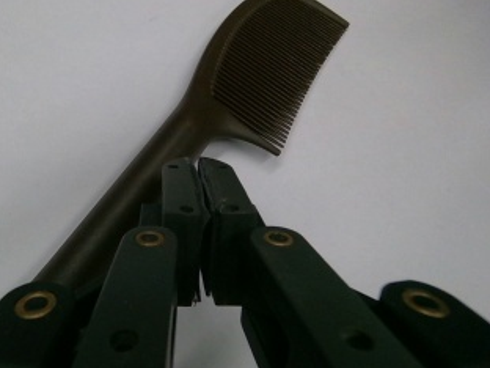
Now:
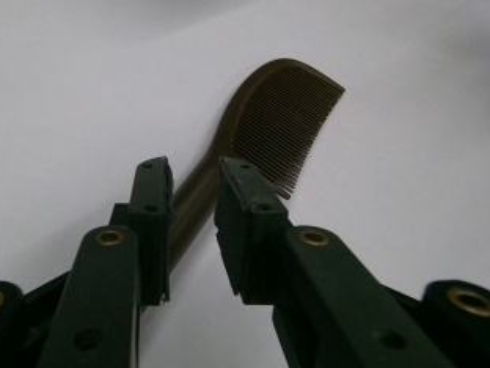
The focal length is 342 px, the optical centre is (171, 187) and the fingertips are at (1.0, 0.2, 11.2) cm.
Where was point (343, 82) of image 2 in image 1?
[347, 15]
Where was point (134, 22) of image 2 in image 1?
out of view
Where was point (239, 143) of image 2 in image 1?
[221, 90]
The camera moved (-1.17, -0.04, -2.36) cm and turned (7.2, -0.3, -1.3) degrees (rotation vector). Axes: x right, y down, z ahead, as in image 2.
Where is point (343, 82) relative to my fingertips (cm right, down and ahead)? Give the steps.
In image 1: (347, 15)
Lens distortion: small
With the camera's turn undone = (347, 15) rotated by (-7.2, 0.3, 1.3) degrees = (343, 69)
Disparity in y = 69 − 82 = -13 px
Pixels from centre = 69 − 187 = -118 px
Depth = (focal length × move down − pixels from centre × move ahead) / disparity = (342 × (-0.04) − (-118) × (-2.36)) / (-13) = (-13.68 − 278.48) / (-13) = -292.16 / (-13) = 22.5 cm
Right of the camera = (x − centre x) × depth / focal length = (343 − 171) × 22.5 / 342 = 11.3 cm
Down from the camera = (y − centre y) × depth / focal length = (82 − 187) × 22.5 / 342 = -6.9 cm
Offset = (right, down, depth) − fingertips = (11.3, -6.9, 22.5) − (1.0, 0.2, 11.2) = (10.3, -7.1, 11.3) cm
Between the fingers? no
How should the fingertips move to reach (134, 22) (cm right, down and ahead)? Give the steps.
In image 1: out of view, so can't triangulate
Depth ≈ 22.0 cm
Right of the camera = (x − centre x) × depth / focal length = (134 − 171) × 22.0 / 342 = -2.4 cm
Down from the camera = (y − centre y) × depth / focal length = (22 − 187) × 22.0 / 342 = -10.6 cm
Offset = (right, down, depth) − fingertips = (-2.4, -10.6, 22.0) − (1.0, 0.2, 11.2) = (-3.4, -10.8, 10.8) cm
Between the fingers? no
